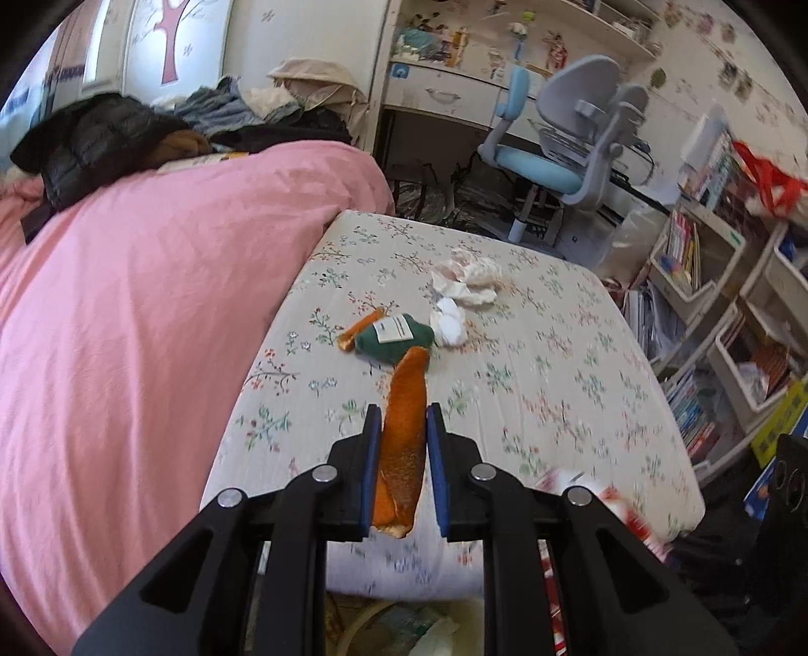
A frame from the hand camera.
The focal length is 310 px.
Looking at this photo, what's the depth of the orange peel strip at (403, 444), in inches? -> Approximately 4.1 in.
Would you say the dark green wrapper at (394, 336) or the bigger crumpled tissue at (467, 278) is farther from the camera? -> The bigger crumpled tissue, by depth.
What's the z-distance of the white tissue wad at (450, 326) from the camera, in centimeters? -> I'd say 30.2 cm.
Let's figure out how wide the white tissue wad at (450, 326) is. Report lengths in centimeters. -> Best guess: 3.6 cm.
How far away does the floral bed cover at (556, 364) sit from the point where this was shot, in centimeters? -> Somewhere near 32.0 cm.
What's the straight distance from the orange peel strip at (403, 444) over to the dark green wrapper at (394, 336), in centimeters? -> Estimated: 16.6 cm.
